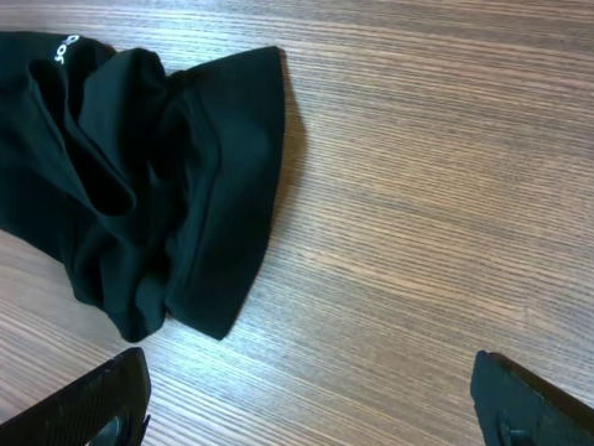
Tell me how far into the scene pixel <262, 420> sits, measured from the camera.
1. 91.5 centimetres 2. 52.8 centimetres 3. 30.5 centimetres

3.

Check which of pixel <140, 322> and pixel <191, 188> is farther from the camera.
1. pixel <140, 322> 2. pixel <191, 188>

1.

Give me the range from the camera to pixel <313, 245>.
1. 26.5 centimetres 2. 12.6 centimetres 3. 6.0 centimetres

1.

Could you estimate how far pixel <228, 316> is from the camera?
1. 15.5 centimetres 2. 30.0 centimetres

2.

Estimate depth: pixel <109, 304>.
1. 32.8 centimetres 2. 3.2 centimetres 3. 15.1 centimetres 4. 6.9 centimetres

1.

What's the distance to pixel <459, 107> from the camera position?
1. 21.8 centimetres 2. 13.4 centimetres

1.

